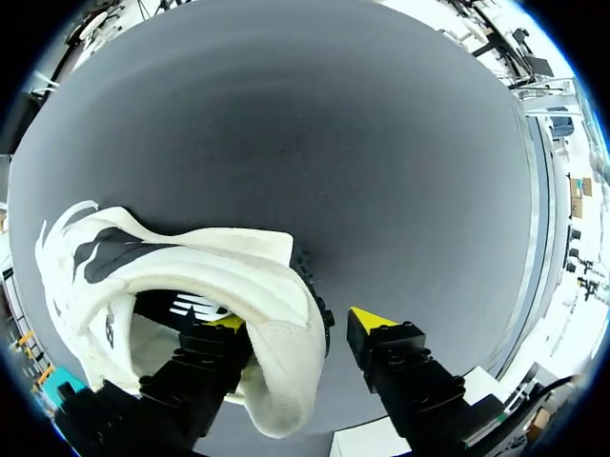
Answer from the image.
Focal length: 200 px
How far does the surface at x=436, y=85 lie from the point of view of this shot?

Looks like 0.152 meters.

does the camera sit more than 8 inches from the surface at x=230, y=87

nope

